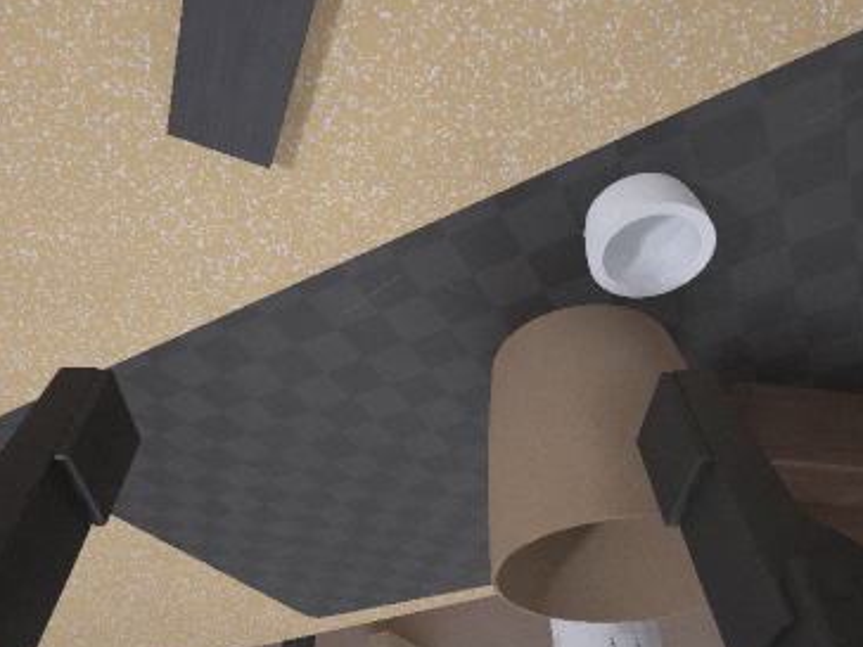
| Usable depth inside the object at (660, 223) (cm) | 1.5 centimetres |
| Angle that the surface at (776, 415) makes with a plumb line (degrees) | 0 degrees |
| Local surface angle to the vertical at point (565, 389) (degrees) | 4 degrees |
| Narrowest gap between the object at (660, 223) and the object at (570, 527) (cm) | 2.1 centimetres |
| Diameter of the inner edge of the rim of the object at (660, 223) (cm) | 3.1 centimetres |
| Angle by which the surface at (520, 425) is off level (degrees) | 86 degrees |
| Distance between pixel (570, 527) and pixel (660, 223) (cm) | 10.7 centimetres |
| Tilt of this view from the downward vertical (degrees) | 46 degrees |
